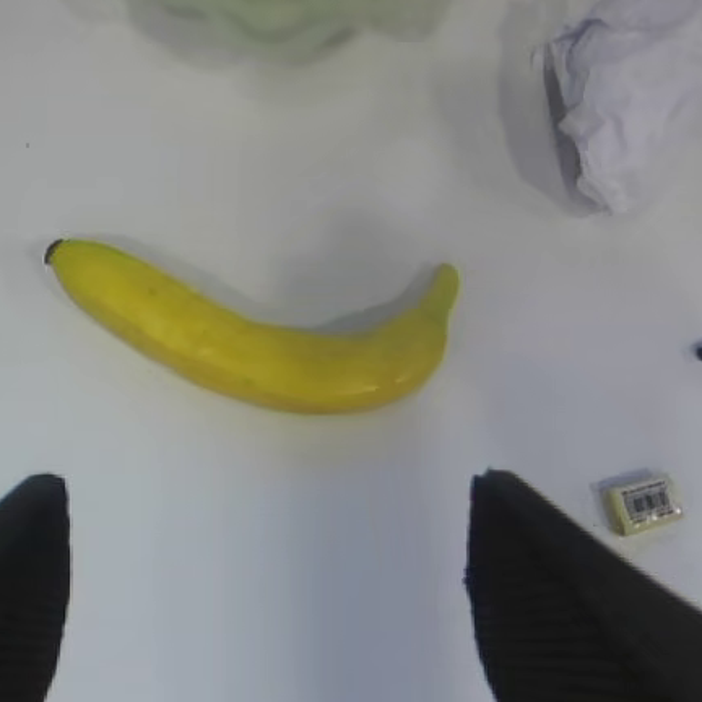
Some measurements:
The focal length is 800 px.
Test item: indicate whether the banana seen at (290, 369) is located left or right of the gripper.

right

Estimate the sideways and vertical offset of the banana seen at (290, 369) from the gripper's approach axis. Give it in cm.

right by 1.1 cm; down by 7.3 cm

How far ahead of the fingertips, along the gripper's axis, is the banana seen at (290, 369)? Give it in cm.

21.6 cm

